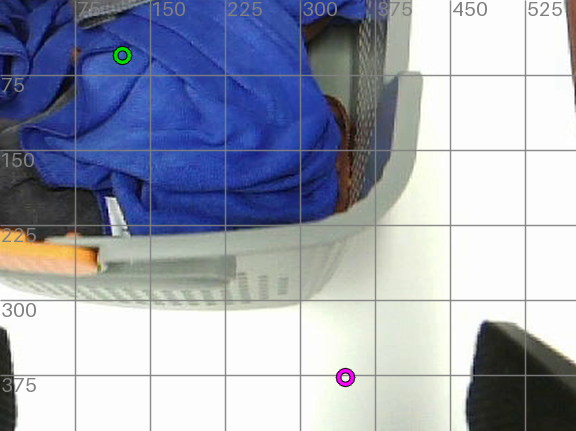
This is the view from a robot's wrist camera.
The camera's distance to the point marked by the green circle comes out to 407 mm.
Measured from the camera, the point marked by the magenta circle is 428 mm away.
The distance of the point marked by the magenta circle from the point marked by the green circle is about 239 mm.
